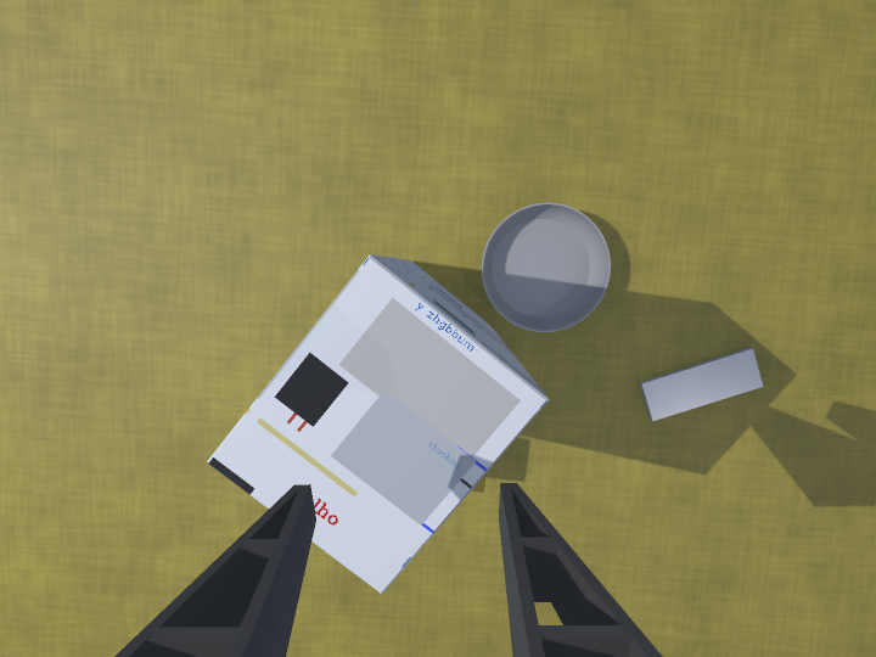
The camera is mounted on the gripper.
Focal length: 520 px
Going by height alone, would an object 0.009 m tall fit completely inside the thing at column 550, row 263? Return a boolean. true
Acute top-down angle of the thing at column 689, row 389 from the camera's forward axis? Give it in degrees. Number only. 68
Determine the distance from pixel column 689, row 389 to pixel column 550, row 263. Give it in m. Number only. 0.134
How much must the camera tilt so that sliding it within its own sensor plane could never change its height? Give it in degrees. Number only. 7
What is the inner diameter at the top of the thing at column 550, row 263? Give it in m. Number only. 0.083
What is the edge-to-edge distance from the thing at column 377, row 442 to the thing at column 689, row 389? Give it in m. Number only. 0.117
